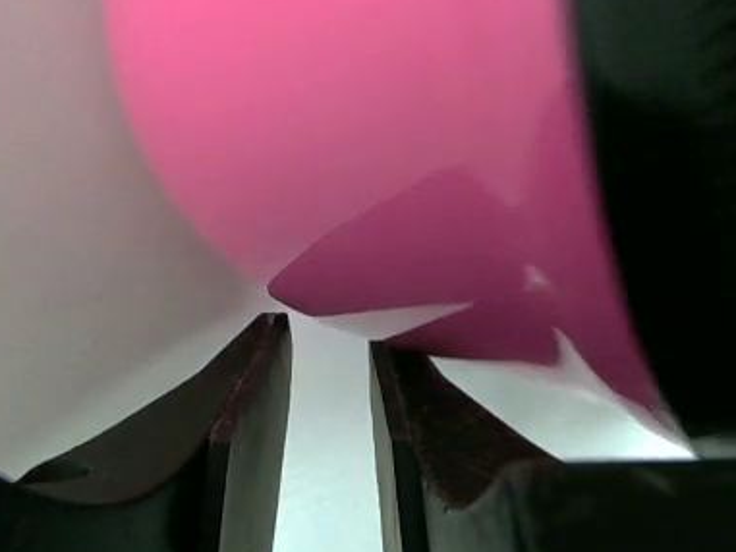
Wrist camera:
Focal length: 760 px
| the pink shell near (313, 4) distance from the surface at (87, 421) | 0.083 meters |
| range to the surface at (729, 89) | 0.063 meters |
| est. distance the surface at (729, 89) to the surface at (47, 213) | 0.100 meters |
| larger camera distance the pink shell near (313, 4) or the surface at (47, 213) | The surface at (47, 213) |
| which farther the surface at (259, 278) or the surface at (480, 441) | The surface at (259, 278) |
